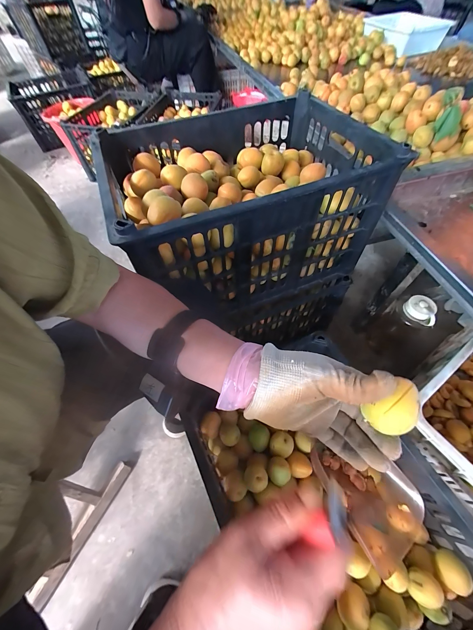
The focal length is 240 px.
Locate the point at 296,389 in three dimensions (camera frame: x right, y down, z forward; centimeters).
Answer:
(5.1, 6.3, 20.3)

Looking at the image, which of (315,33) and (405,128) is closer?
(405,128)

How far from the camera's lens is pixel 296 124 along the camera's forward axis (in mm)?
607

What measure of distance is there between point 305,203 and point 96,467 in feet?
2.651

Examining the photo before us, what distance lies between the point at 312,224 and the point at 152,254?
0.285 m

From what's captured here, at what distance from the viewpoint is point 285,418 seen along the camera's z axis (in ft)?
0.728

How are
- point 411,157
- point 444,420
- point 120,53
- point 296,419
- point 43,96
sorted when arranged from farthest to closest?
point 43,96 > point 120,53 > point 444,420 > point 411,157 > point 296,419

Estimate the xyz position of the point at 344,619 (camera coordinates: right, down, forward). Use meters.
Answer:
(0.165, 0.466, 0.365)

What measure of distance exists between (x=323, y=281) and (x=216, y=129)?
430 mm

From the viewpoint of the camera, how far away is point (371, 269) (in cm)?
97.0

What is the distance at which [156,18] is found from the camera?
3.975ft

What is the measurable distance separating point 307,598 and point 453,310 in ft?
3.367

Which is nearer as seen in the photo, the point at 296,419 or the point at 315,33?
the point at 296,419

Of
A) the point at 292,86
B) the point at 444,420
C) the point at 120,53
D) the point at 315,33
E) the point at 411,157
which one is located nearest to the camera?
the point at 411,157

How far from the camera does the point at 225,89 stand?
154.1cm

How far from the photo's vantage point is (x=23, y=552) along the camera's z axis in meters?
0.262

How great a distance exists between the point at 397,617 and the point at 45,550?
51.0 cm

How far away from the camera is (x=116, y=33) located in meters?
1.298

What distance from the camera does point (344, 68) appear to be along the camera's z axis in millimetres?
1098

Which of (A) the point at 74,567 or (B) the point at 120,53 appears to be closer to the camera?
(A) the point at 74,567

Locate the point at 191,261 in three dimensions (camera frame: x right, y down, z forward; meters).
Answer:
(-0.073, -0.087, 0.387)

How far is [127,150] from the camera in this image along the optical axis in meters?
0.495

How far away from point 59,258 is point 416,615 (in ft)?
2.362
